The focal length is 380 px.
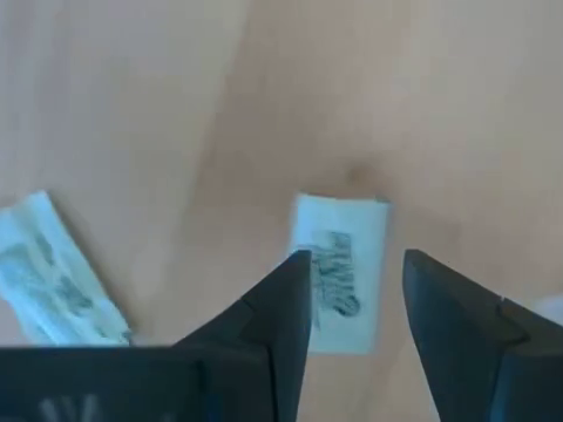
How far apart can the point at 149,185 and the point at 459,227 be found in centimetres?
11.0

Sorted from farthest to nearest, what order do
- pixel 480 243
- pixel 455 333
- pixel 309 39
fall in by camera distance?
pixel 480 243 → pixel 309 39 → pixel 455 333

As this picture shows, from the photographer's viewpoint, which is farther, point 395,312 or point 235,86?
point 395,312

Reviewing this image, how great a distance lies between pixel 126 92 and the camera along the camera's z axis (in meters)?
0.121

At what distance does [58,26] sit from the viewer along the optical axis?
11.5cm

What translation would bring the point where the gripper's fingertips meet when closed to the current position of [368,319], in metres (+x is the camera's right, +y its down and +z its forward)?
(0.011, 0.021, 0.030)

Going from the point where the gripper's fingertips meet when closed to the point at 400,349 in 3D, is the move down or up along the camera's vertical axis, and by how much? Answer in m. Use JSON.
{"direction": "down", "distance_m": 0.037}

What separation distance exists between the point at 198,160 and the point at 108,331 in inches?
2.84

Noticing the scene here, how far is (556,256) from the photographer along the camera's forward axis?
0.455ft

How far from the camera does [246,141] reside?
125 millimetres

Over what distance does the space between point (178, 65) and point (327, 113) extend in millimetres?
48

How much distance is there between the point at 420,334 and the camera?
88mm

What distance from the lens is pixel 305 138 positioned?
0.411 feet

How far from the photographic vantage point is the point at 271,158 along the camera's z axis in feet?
0.417

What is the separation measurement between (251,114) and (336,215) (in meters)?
0.043

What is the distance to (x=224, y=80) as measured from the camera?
12.0 centimetres

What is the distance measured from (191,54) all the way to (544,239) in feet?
0.467

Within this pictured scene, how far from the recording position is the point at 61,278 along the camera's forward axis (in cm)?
13.8

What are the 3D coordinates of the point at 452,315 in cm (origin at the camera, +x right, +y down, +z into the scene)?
(3.3, 2.1, 7.1)

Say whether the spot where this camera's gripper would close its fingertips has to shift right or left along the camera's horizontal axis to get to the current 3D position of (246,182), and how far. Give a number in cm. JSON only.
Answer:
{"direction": "left", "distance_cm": 3.2}

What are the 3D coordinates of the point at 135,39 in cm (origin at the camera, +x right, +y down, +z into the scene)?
(-4.3, -5.1, 11.6)

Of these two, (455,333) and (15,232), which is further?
(15,232)

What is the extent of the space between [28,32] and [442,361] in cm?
14.1

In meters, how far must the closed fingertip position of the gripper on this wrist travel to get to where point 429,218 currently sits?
0.045

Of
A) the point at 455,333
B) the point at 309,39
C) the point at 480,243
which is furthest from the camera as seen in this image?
the point at 480,243

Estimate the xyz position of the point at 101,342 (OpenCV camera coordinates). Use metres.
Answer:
(-0.065, 0.048, 0.144)

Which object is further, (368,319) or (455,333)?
(368,319)
